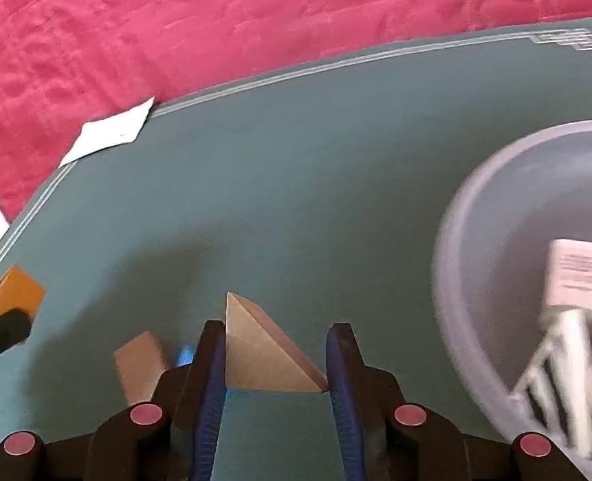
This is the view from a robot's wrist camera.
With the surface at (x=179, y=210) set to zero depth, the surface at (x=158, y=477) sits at -29.0 centimetres.
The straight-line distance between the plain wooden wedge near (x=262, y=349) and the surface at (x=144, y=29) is 56.1 centimetres.
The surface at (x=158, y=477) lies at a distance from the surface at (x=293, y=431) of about 13.1 centimetres.
